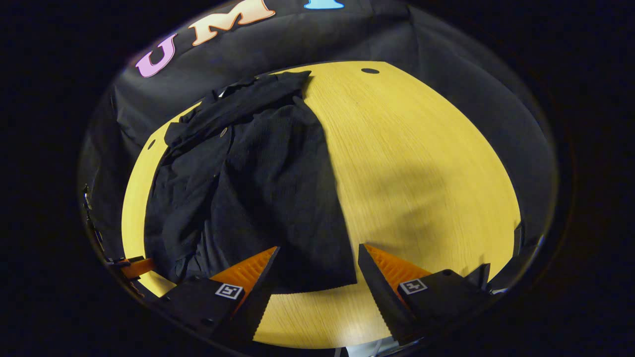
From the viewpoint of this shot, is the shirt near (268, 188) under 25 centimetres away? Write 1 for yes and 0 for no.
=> 1
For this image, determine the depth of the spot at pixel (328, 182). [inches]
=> around 7.5 inches
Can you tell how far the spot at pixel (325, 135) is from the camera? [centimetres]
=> around 22.4 centimetres
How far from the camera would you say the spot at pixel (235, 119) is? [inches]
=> around 10.3 inches
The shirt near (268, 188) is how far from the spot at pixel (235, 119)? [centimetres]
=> around 19.5 centimetres
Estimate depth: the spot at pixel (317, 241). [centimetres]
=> around 16.5 centimetres
